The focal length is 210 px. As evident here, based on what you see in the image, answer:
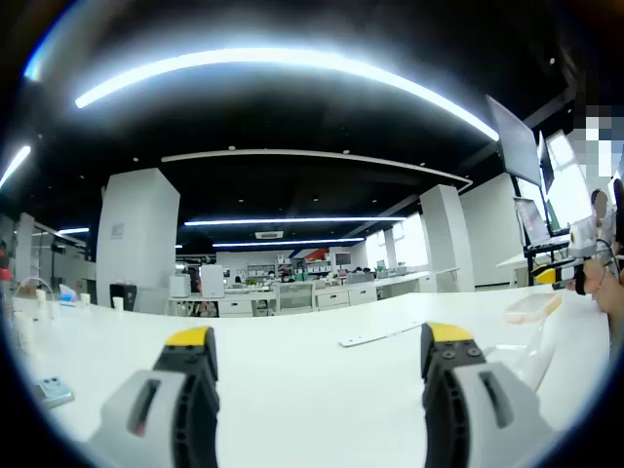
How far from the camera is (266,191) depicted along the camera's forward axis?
372.4 cm

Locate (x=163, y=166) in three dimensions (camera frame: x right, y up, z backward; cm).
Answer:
(-234.0, 101.2, -236.7)

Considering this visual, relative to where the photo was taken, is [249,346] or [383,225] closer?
[249,346]

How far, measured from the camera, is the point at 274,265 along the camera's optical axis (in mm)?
5331

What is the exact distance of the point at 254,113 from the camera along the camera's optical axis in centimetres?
195.4

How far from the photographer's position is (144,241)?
1.983 metres

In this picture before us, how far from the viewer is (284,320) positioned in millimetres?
899

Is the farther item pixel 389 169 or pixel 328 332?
pixel 389 169

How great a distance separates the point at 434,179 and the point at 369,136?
2.279 meters

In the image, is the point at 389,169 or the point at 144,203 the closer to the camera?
the point at 144,203

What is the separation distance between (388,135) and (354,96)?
2.932 feet

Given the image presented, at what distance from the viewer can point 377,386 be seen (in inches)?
9.62

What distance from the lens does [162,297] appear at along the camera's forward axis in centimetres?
126.0

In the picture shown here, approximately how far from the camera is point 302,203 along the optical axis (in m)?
4.416

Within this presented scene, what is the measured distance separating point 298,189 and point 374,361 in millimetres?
3680

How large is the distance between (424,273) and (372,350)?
331.6cm

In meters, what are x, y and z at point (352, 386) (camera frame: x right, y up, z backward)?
(0.058, -0.248, -0.259)

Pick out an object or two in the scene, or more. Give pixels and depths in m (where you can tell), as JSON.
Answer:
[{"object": "flat white strip", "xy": [380, 336], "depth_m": 0.494}, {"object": "white table", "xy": [292, 379], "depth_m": 0.301}, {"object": "clear box", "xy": [531, 357]}, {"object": "clear lid", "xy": [533, 309]}]
